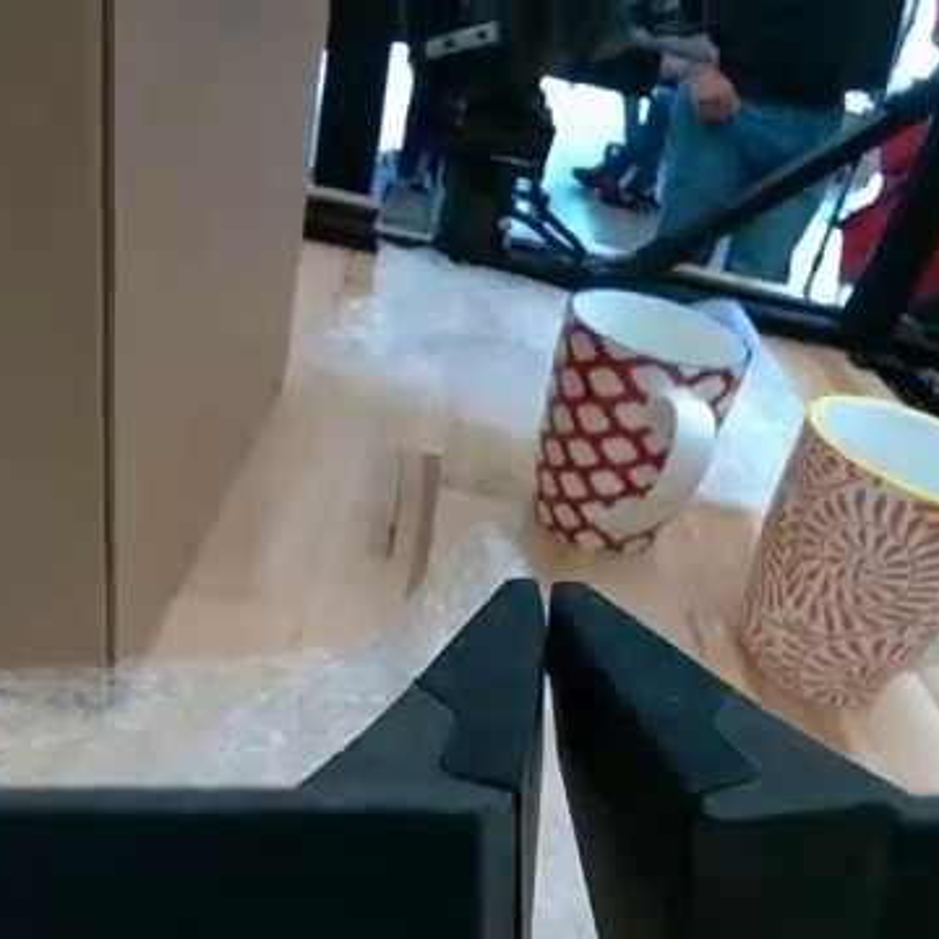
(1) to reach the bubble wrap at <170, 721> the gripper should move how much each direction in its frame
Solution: Left 10.4 centimetres; down 10.2 centimetres; forward 12.0 centimetres
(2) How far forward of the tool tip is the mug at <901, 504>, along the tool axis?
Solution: 16.9 centimetres
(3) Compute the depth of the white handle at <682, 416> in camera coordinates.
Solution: 33.2 centimetres
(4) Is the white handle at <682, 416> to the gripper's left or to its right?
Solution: Right
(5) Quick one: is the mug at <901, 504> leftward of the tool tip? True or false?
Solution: False
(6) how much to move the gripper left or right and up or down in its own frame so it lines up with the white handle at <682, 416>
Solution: Right 7.0 centimetres; down 3.5 centimetres
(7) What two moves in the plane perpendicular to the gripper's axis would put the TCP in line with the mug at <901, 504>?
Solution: Right 13.3 centimetres; down 5.0 centimetres
